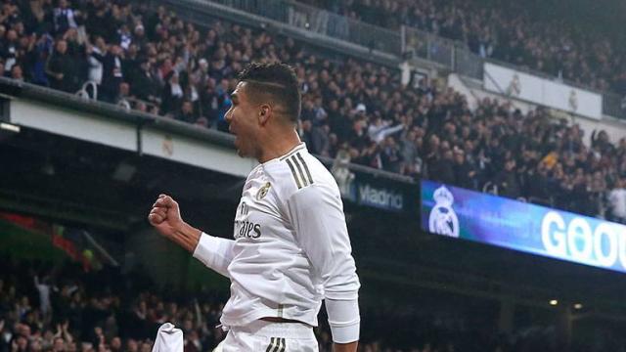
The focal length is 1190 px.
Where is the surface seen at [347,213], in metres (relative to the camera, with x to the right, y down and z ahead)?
(0.58, 0.63, 20.00)

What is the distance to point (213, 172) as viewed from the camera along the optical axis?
1775cm

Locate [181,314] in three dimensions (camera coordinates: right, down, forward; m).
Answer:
(-1.90, 1.99, 17.14)

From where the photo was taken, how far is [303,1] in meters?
29.1

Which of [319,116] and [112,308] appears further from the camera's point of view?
[319,116]

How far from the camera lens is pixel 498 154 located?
2267cm

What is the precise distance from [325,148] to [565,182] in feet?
21.7

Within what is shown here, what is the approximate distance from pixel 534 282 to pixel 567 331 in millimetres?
2749

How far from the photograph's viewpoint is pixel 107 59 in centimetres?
1631

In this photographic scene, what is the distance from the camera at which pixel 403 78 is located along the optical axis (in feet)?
93.5

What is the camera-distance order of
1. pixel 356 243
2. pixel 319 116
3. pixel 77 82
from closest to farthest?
1. pixel 77 82
2. pixel 319 116
3. pixel 356 243

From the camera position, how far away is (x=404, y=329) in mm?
21750

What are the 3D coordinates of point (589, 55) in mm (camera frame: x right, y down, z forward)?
(8007, -3500, 34469)

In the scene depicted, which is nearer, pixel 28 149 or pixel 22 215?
pixel 28 149

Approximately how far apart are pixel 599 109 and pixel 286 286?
28884 millimetres

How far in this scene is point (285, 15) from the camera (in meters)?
27.1

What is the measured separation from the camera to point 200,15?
82.3 feet

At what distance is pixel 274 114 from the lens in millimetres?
4465

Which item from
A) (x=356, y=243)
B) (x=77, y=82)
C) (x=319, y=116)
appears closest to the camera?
(x=77, y=82)

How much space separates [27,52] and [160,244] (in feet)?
22.3

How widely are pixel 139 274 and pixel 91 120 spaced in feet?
11.6

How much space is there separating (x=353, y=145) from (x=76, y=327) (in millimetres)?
6161
